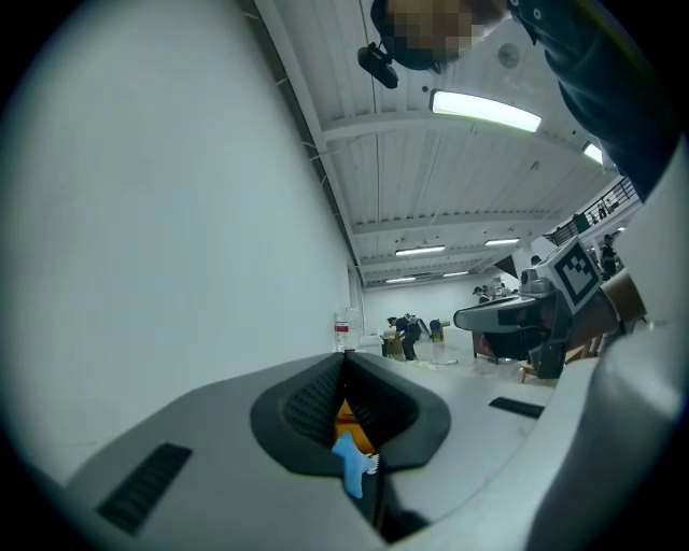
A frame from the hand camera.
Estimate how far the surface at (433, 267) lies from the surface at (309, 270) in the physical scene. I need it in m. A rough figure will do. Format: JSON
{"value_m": 4.2}

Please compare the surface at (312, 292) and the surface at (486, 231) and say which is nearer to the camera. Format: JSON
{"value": "surface at (312, 292)"}

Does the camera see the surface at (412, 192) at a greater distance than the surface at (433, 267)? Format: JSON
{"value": false}

